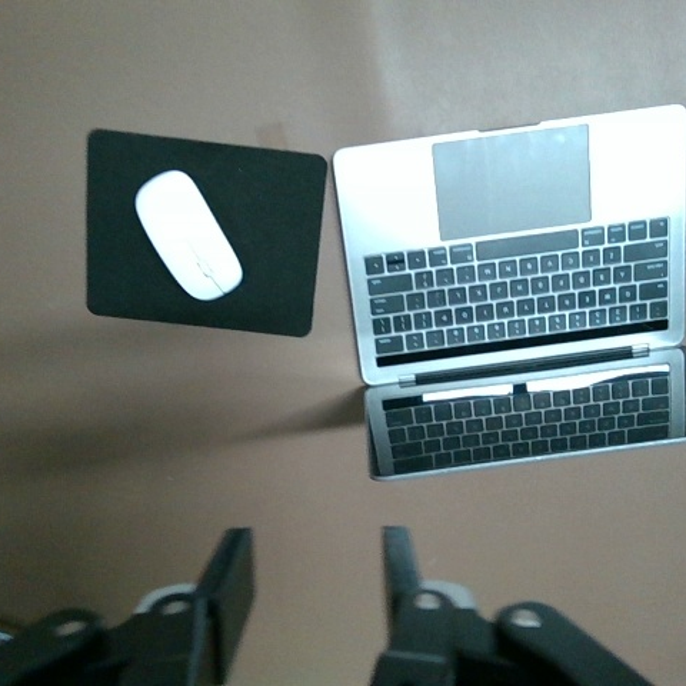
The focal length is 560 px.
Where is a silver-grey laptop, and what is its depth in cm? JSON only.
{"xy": [510, 250], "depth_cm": 49.0}
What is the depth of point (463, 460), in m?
0.33
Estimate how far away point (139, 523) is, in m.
0.56
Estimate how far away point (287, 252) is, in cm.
49.4
